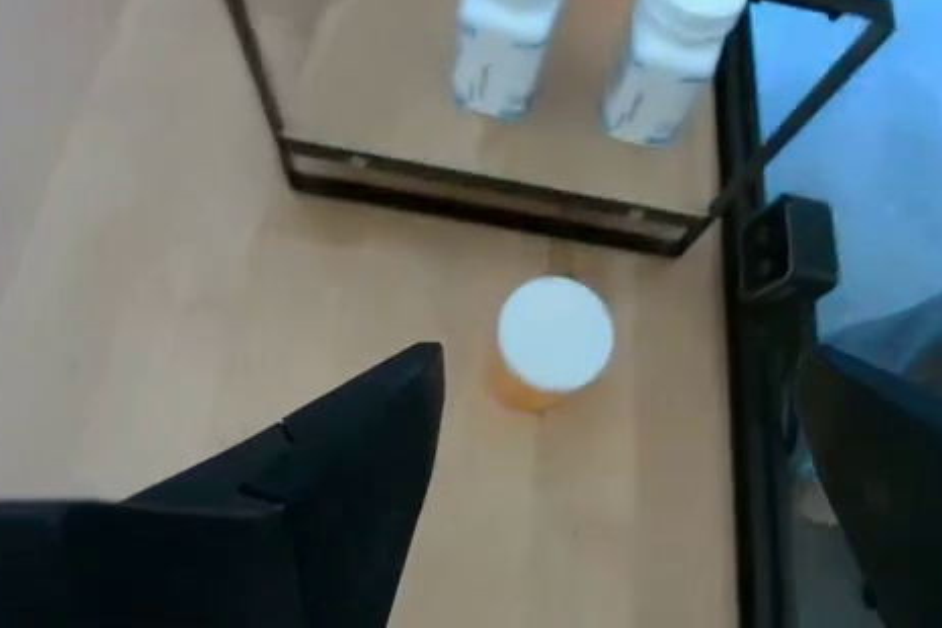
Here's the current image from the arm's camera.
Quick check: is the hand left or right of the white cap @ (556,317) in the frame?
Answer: right
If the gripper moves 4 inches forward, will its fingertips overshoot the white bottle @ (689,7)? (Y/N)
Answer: N
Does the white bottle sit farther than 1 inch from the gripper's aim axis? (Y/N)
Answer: Y
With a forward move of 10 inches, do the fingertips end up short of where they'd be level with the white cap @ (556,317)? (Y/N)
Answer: N
